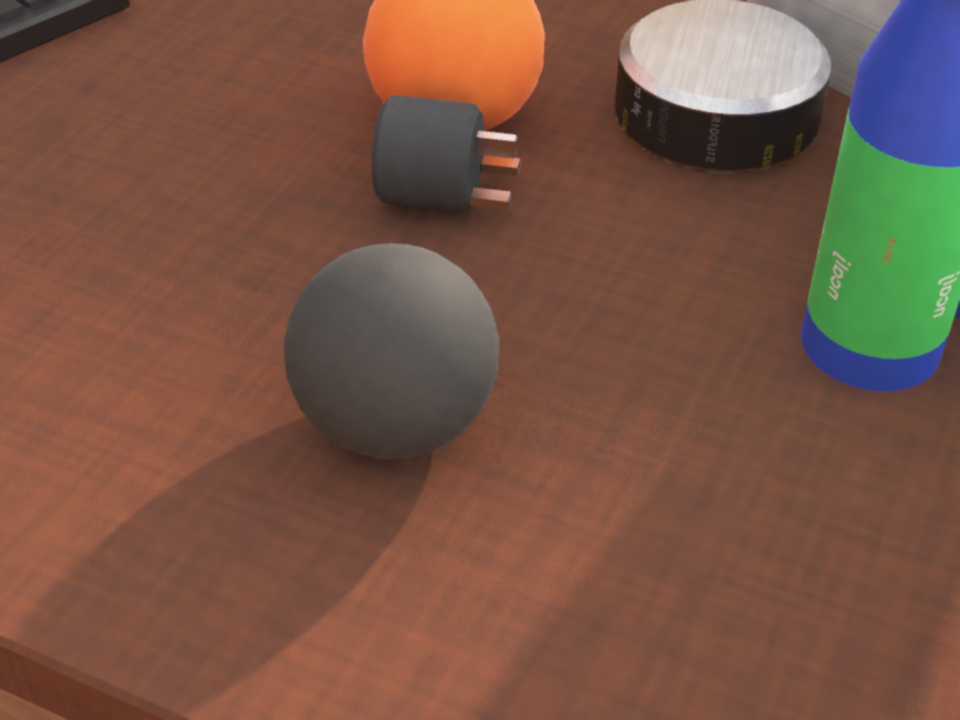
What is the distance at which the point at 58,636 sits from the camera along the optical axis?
1.320 feet

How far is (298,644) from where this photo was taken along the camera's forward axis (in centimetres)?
40.1

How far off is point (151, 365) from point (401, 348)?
0.12m

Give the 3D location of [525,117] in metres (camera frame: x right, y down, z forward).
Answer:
(0.019, -0.102, 0.596)

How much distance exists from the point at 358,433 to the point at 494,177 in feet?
0.58

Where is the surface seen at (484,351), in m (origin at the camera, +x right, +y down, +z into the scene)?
(0.001, -0.003, 0.423)

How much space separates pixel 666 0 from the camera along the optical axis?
2.192ft

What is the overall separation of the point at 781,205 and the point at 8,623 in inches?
12.66

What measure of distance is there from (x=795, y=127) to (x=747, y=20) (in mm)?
59

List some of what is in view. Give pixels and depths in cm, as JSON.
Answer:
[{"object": "can", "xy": [721, 86], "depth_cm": 54.9}, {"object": "plug", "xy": [438, 155], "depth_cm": 52.0}]

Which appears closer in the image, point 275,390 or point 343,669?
point 343,669

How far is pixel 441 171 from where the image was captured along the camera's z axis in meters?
0.52

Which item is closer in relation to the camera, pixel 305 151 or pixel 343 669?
pixel 343 669

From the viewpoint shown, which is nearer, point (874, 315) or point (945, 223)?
point (945, 223)

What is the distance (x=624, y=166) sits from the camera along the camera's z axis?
57.0 centimetres

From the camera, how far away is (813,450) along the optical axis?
0.46 m

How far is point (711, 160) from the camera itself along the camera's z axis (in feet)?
1.83

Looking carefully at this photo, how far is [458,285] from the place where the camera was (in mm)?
423
